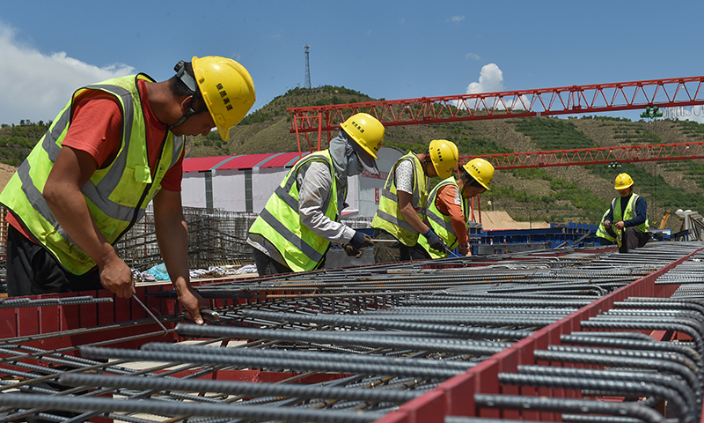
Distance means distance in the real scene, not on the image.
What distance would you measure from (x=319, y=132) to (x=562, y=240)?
69.2 ft

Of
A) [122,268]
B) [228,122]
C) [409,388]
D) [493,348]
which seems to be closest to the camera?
[493,348]

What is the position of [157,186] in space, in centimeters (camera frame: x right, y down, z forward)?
(-95, -12, 286)

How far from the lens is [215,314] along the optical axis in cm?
233

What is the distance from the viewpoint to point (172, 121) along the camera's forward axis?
272 cm

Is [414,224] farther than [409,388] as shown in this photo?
Yes

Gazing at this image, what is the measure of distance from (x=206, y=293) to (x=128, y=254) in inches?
676

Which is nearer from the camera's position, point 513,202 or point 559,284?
point 559,284

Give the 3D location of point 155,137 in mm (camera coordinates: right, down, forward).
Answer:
(-906, -339, 2707)

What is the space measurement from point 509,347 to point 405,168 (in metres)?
4.81

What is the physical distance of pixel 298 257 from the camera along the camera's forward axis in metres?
4.46

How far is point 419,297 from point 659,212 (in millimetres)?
83044

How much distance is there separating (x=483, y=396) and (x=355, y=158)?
4198 mm

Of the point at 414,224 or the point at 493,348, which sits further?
the point at 414,224

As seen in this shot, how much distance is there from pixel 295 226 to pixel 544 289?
2.43 meters

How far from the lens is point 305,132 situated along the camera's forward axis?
38500 mm

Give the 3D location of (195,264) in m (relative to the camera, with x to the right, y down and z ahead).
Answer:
(-5.27, 1.80, 19.83)

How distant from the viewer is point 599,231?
33.6 ft

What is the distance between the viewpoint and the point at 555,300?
202cm

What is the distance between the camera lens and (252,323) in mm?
2592

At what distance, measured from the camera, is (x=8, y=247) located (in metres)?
2.62

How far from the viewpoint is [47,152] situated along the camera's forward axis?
2.51 m

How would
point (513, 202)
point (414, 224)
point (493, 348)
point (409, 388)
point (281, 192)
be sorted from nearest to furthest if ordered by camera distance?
1. point (493, 348)
2. point (409, 388)
3. point (281, 192)
4. point (414, 224)
5. point (513, 202)
